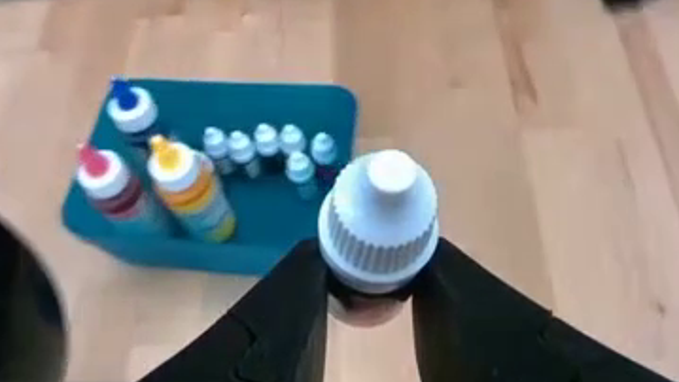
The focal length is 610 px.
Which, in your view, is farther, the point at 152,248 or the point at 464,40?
the point at 464,40

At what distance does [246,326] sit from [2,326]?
19.0 centimetres

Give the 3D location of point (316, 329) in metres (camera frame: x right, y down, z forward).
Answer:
(-0.003, 0.017, 0.077)

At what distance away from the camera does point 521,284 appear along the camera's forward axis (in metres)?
0.41

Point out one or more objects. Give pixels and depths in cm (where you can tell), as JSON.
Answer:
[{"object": "white-capped bottle", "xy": [379, 218], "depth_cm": 8.3}, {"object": "teal box", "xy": [229, 188]}]

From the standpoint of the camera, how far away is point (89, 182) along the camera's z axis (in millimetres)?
368

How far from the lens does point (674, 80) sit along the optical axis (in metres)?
0.47

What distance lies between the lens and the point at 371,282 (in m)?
0.09

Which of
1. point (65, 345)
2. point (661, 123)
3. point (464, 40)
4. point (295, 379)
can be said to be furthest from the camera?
point (464, 40)

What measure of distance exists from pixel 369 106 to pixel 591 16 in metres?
0.20

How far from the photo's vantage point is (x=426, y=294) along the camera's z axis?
0.300ft

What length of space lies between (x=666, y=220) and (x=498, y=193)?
11.1 centimetres

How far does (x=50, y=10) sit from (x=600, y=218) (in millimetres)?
524

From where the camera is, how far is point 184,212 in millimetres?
393

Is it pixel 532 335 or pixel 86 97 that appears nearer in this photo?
pixel 532 335

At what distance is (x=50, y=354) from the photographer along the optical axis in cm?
24.1

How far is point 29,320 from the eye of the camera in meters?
0.23

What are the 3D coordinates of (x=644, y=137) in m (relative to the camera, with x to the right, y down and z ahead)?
(0.222, -0.040, 0.453)
